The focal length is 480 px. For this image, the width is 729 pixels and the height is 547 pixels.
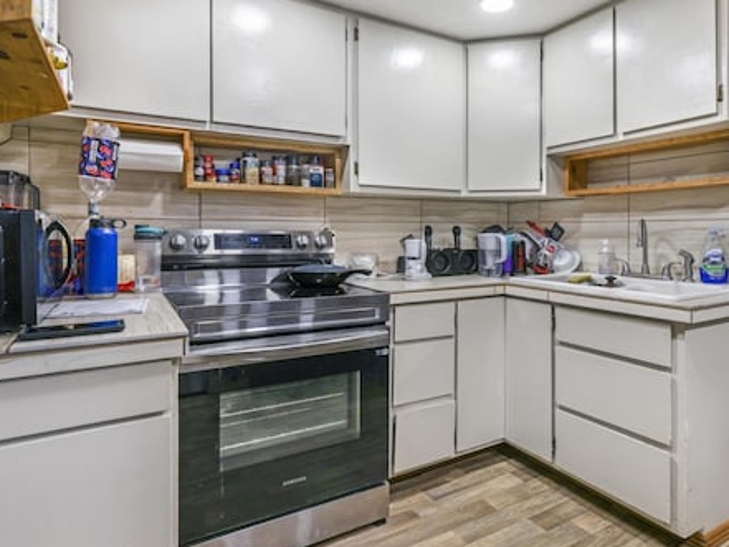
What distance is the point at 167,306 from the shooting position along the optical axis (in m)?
1.71

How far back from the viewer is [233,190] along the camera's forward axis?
224cm

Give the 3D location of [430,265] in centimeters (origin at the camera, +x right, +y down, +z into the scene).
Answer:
(38, -5, 267)

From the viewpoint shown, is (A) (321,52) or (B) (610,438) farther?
(A) (321,52)

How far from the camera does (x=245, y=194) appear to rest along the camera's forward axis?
2.35m

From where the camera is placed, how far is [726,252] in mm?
1919

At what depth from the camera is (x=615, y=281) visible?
2.17m

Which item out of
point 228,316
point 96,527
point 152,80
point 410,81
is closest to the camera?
point 96,527

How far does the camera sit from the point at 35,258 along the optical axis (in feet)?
4.12

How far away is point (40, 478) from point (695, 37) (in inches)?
97.8

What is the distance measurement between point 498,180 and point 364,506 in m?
1.70

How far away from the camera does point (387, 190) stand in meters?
2.39

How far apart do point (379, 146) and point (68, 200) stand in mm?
1322

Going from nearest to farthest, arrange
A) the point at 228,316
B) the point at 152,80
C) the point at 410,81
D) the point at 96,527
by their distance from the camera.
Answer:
1. the point at 96,527
2. the point at 228,316
3. the point at 152,80
4. the point at 410,81

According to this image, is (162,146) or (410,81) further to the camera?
(410,81)

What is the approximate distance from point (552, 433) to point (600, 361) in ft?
1.51

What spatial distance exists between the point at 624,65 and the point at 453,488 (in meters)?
2.05

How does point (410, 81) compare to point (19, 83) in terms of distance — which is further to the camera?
point (410, 81)

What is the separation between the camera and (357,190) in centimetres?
234

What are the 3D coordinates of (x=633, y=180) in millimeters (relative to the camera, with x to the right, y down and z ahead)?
(1399, -479, 2319)

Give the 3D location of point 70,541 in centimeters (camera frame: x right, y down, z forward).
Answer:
(-66, 61, 123)

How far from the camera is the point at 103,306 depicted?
5.34ft

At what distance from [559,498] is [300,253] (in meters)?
1.61
